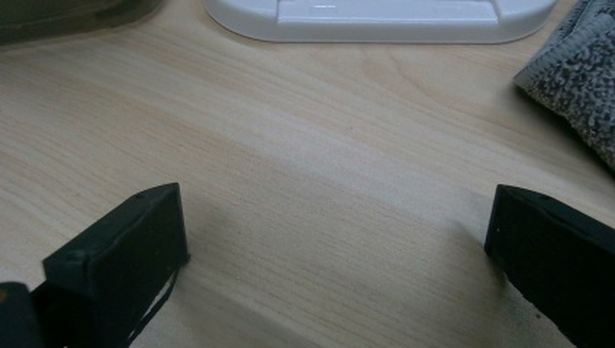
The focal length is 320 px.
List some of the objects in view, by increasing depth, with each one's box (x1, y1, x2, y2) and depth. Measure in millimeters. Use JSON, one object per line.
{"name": "gray towel", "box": [515, 0, 615, 171], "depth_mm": 97}
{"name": "white plastic tray", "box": [205, 0, 556, 44], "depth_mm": 131}

